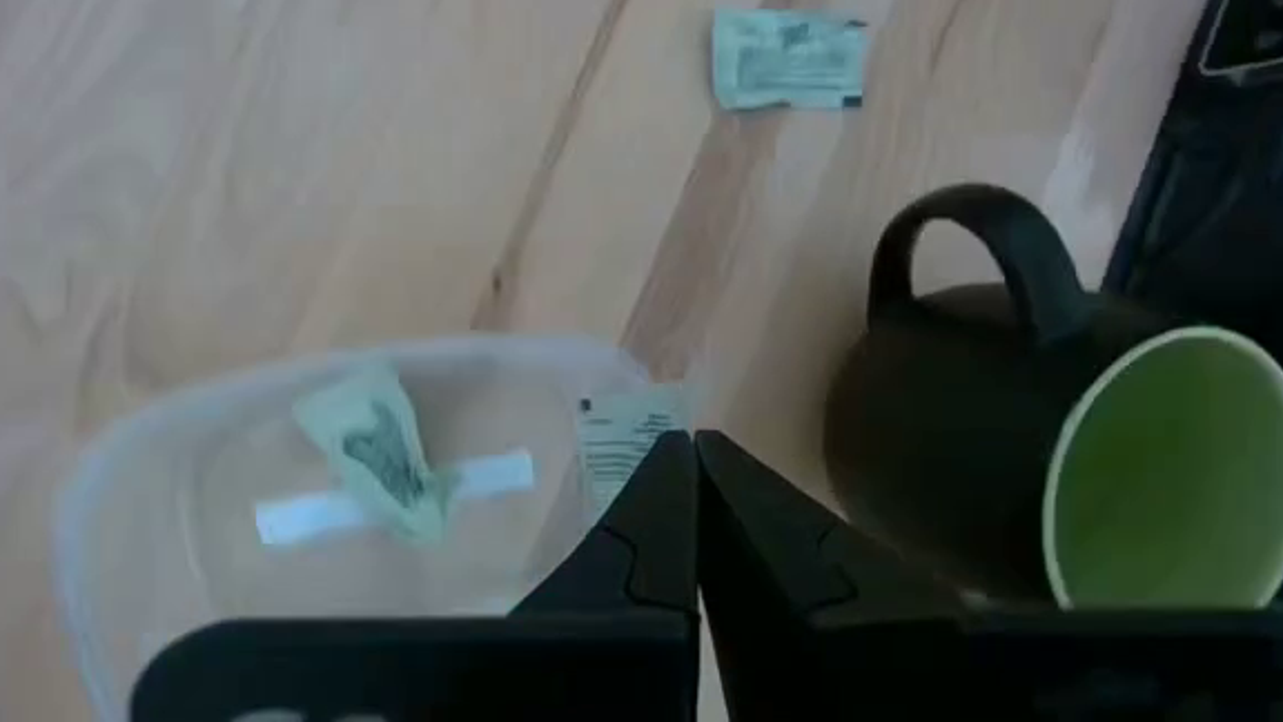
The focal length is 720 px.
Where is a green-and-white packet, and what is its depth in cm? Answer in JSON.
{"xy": [357, 413], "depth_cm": 21.4}
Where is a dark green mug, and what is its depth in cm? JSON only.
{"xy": [1070, 442], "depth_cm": 15.9}
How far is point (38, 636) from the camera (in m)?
0.200
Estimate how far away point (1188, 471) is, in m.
0.197
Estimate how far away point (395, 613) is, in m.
0.232
